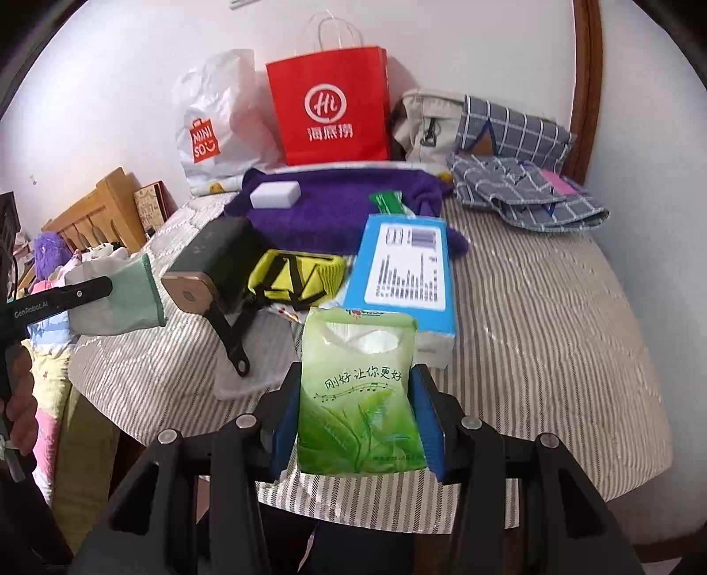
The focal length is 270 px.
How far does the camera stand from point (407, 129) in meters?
0.47

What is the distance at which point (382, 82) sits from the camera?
0.40m

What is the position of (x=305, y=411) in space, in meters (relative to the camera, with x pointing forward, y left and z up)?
(0.099, 0.021, -0.043)

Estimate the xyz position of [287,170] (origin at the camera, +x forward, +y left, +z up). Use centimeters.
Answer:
(48.7, 14.2, 26.0)

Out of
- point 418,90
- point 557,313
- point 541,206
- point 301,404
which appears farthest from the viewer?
point 418,90

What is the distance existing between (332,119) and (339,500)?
0.59m

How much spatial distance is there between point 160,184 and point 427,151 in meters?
0.89

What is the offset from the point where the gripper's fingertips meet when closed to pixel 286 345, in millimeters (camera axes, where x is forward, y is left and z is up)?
(135, 74, -8)

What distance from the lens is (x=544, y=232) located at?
0.37 m

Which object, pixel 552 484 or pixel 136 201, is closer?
pixel 552 484

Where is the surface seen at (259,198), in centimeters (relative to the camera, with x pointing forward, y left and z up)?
(43.8, 17.7, 18.3)

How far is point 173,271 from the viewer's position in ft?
0.86

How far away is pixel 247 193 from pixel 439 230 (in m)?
0.37

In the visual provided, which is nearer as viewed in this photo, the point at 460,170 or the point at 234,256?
the point at 234,256

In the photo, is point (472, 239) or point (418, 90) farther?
point (418, 90)

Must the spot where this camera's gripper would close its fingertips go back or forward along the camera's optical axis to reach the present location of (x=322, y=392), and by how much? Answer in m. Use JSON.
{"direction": "back", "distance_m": 0.027}

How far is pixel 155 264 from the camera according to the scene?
39.4 centimetres

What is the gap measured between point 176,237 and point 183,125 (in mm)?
290

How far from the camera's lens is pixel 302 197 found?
46.3 centimetres

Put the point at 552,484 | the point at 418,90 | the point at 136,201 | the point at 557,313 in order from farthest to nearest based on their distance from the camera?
the point at 136,201, the point at 418,90, the point at 557,313, the point at 552,484

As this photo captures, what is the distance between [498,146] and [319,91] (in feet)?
1.18

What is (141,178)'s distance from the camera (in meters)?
0.69

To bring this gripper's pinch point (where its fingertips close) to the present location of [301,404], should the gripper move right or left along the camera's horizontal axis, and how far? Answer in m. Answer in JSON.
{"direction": "left", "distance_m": 0.024}

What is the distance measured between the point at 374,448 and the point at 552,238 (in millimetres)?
435

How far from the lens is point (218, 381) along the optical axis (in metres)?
0.24

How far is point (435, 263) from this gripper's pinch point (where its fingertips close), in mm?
146

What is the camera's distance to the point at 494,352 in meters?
0.24
